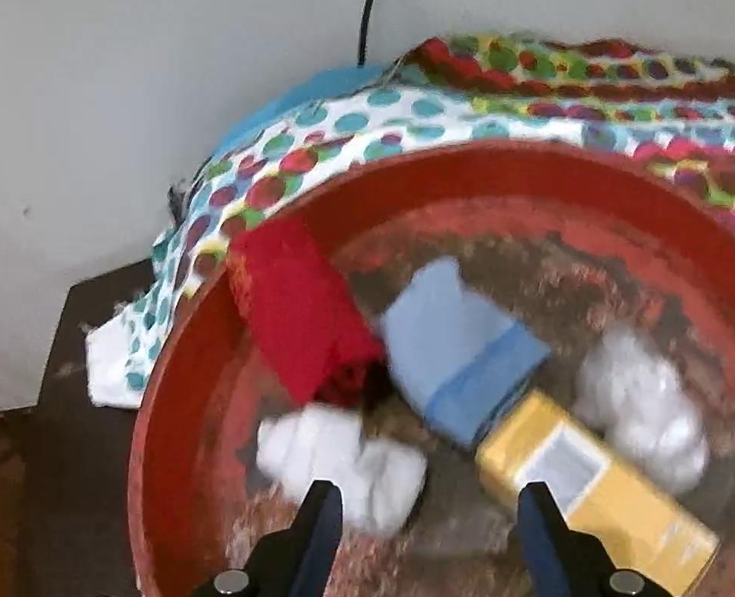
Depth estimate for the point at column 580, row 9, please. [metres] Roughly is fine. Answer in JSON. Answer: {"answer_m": 0.32}
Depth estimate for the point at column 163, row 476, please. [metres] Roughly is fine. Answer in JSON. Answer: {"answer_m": 0.20}
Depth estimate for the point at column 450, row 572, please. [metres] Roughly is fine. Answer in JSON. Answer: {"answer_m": 0.17}
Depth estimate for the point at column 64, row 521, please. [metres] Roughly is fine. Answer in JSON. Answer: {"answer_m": 0.39}
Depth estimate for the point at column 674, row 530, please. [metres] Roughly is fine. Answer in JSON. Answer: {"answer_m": 0.11}
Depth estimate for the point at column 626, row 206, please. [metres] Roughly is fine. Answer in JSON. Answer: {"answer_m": 0.23}
